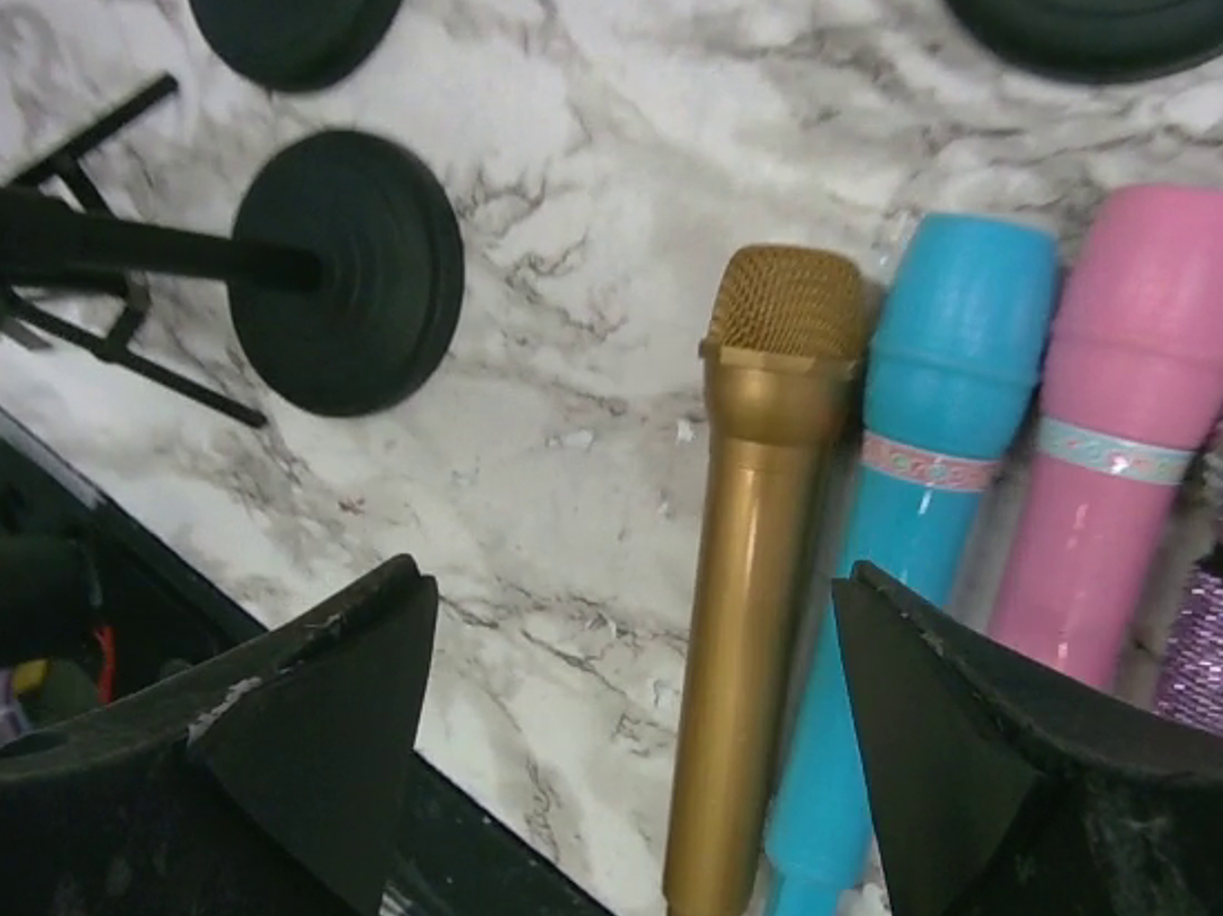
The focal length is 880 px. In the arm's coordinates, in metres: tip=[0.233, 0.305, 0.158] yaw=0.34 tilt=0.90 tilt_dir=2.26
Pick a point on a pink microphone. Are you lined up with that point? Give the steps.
Pink microphone: at (1155, 323)
Where the gripper would land if lowered straight down: (804, 517)
Error right in the image ≈ 0.090 m
Error up in the image ≈ 0.050 m
Image right, in the arm's axes = (cos(yaw), sin(yaw)) = (cos(0.34), sin(0.34)) = (0.943, 0.333)
Image up, in the arm's axes = (-sin(yaw), cos(yaw)) = (-0.333, 0.943)
Move = error right * image right + error up * image up = 0.090 * (0.943, 0.333) + 0.050 * (-0.333, 0.943) = (0.068, 0.077) m
Target = tip + move = (0.233, 0.305) + (0.068, 0.077) = (0.301, 0.382) m
Length of the move = sqrt(0.068^2 + 0.077^2) = 0.103 m
Lined up (within 0.02 m)? 0.103 >= 0.02, so no
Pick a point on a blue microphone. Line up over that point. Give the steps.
Blue microphone: at (957, 345)
Where the gripper would land if lowered straight down: (804, 517)
Error right in the image ≈ 0.044 m
Error up in the image ≈ 0.047 m
Image right, in the arm's axes = (cos(yaw), sin(yaw)) = (cos(0.34), sin(0.34)) = (0.943, 0.333)
Image up, in the arm's axes = (-sin(yaw), cos(yaw)) = (-0.333, 0.943)
Move = error right * image right + error up * image up = 0.044 * (0.943, 0.333) + 0.047 * (-0.333, 0.943) = (0.026, 0.059) m
Target = tip + move = (0.233, 0.305) + (0.026, 0.059) = (0.259, 0.364) m
Length of the move = sqrt(0.026^2 + 0.059^2) = 0.064 m
Lined up before the move (within 0.02 m)? 0.064 >= 0.02, so no
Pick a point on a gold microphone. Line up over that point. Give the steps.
Gold microphone: at (783, 345)
Where the gripper would land if lowered straight down: (804, 517)
Error right in the image ≈ 0.000 m
Error up in the image ≈ 0.049 m
Image right, in the arm's axes = (cos(yaw), sin(yaw)) = (cos(0.34), sin(0.34)) = (0.943, 0.333)
Image up, in the arm's axes = (-sin(yaw), cos(yaw)) = (-0.333, 0.943)
Move = error right * image right + error up * image up = 0.000 * (0.943, 0.333) + 0.049 * (-0.333, 0.943) = (-0.016, 0.046) m
Target = tip + move = (0.233, 0.305) + (-0.016, 0.046) = (0.217, 0.351) m
Length of the move = sqrt((-0.016)^2 + 0.046^2) = 0.049 m
Lined up before the move (within 0.02 m)? 0.049 >= 0.02, so no
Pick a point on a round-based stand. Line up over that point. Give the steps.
Round-based stand: at (343, 350)
Where the gripper would land if lowered straight down: (804, 517)
Error right in the image ≈ -0.183 m
Error up in the image ≈ 0.059 m
Image right, in the arm's axes = (cos(yaw), sin(yaw)) = (cos(0.34), sin(0.34)) = (0.943, 0.333)
Image up, in the arm's axes = (-sin(yaw), cos(yaw)) = (-0.333, 0.943)
Move = error right * image right + error up * image up = -0.183 * (0.943, 0.333) + 0.059 * (-0.333, 0.943) = (-0.192, -0.005) m
Target = tip + move = (0.233, 0.305) + (-0.192, -0.005) = (0.041, 0.300) m
Length of the move = sqrt((-0.192)^2 + (-0.005)^2) = 0.192 m
Lined up before the move (within 0.02 m)? 0.192 >= 0.02, so no
